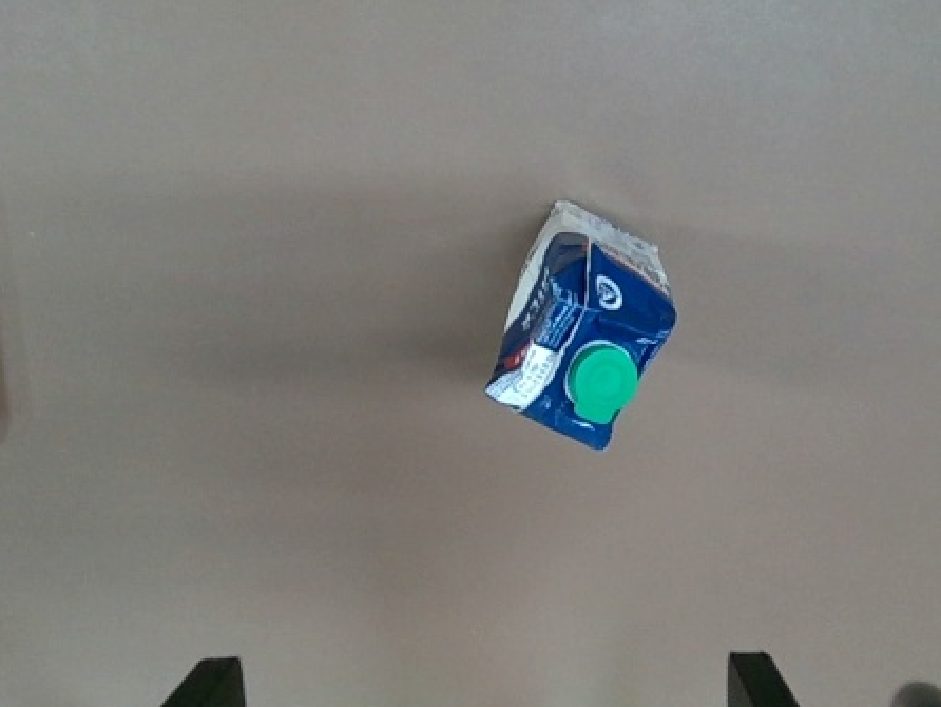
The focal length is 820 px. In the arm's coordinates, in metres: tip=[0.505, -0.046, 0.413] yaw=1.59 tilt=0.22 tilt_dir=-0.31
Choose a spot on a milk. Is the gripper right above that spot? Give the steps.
Milk: pixel (583, 323)
Spot straight below the gripper: (546, 352)
Gap right in the image: about 0.016 m
Gap up in the image: about 0.013 m
Image right, in the arm's axes = (cos(yaw), sin(yaw)) = (cos(1.59), sin(1.59)) = (-0.019, 1.000)
Image up, in the arm's axes = (-sin(yaw), cos(yaw)) = (-1.000, -0.019)
Move = gap right * image right + gap up * image up = 0.016 * (-0.019, 1.000) + 0.013 * (-1.000, -0.019) = (-0.013, 0.016) m
Target = tip + move = (0.505, -0.046) + (-0.013, 0.016) = (0.492, -0.030) m
Distance to move = sqrt((-0.013)^2 + 0.016^2) = 0.021 m
Lined up (within 0.02 m)? 0.021 >= 0.02, so no
